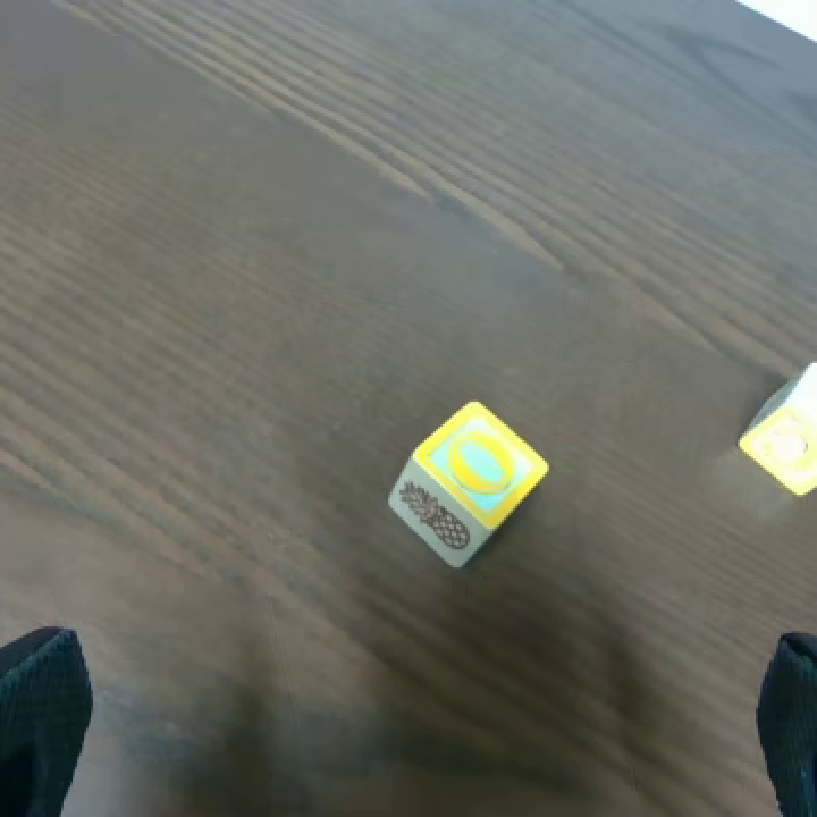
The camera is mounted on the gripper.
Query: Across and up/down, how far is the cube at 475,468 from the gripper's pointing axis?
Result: right by 1.6 centimetres and down by 2.9 centimetres
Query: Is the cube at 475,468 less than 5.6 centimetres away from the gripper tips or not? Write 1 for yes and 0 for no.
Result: 0
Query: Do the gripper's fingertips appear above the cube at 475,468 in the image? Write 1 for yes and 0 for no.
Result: 0
